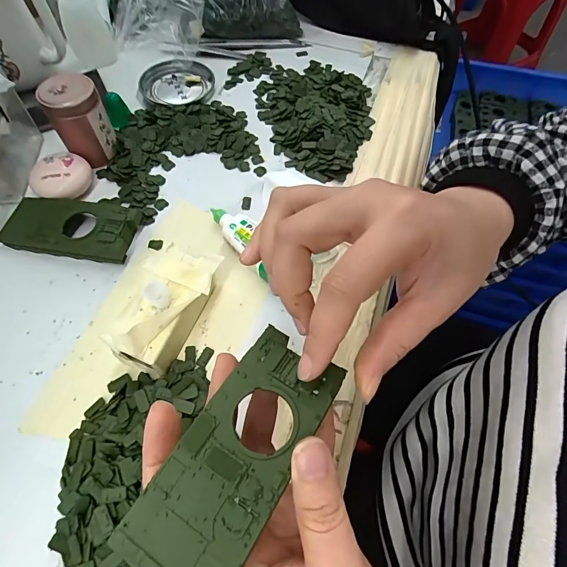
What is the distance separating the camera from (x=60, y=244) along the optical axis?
0.28 m

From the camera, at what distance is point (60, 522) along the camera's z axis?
205mm

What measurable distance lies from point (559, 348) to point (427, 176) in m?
0.13

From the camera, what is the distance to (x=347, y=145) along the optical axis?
347 mm

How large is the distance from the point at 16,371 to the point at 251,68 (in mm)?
380

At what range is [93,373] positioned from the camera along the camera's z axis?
0.812 feet

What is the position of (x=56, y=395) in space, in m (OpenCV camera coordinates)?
(-0.150, 0.074, 0.239)

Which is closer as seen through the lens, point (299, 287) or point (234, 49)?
point (299, 287)

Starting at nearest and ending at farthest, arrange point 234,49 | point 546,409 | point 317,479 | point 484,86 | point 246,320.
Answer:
point 317,479 < point 546,409 < point 246,320 < point 234,49 < point 484,86

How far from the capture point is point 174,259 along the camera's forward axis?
25.4 centimetres

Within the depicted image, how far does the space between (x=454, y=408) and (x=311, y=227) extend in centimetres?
22.7

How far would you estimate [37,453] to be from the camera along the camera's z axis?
0.22 m

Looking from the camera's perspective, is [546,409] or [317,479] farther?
[546,409]

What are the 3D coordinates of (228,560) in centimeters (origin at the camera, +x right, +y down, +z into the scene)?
(-2.0, 9.8, 12.9)

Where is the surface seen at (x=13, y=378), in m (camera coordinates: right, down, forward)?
(-0.182, 0.064, 0.244)

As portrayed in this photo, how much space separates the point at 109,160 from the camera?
0.34 metres

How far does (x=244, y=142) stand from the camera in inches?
13.86

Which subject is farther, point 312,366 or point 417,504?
point 417,504

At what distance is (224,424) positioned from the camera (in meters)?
0.15

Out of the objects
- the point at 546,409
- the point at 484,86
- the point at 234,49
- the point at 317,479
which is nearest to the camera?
the point at 317,479

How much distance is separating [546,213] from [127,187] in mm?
316

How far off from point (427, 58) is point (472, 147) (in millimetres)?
291

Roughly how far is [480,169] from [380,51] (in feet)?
1.01
